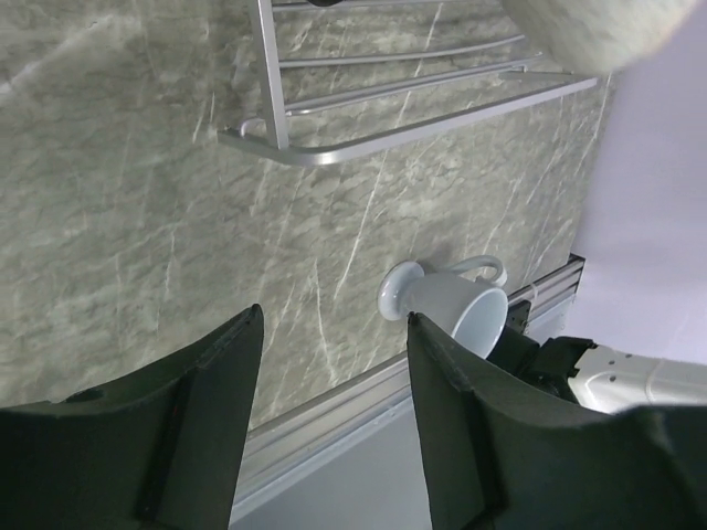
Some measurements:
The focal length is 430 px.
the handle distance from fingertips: 11.3 in
